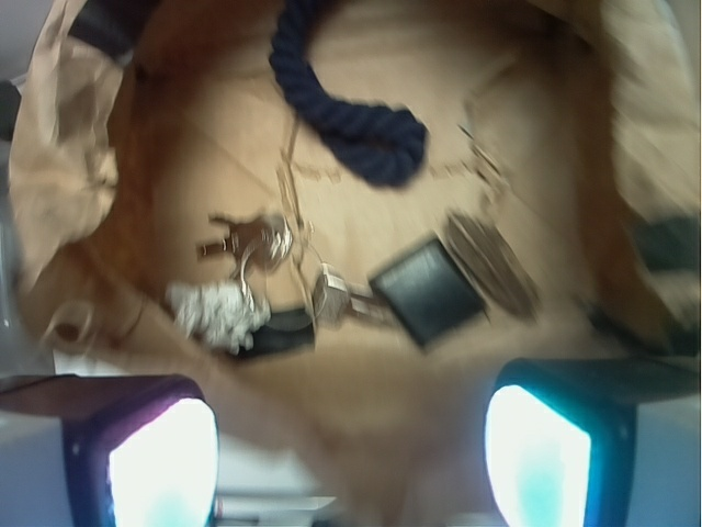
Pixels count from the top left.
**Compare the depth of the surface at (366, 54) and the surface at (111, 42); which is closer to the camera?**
the surface at (111, 42)

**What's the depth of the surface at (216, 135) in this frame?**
about 22.6 cm

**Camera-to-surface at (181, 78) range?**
about 22.4 cm

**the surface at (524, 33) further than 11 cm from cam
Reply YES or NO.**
YES

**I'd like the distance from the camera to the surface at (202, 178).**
about 22.7 cm

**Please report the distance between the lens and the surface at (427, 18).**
about 20.8 cm

